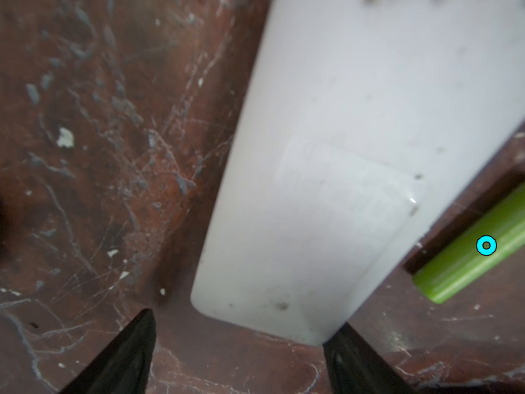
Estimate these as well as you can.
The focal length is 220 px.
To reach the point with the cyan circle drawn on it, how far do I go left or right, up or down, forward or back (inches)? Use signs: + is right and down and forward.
2.8, -1.9, -0.5
